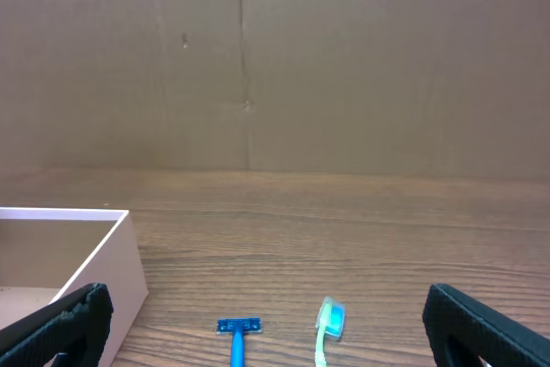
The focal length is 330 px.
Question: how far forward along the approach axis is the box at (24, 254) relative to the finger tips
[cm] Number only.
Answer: 21

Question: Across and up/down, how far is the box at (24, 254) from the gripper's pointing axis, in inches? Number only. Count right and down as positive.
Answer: (-10, 6)

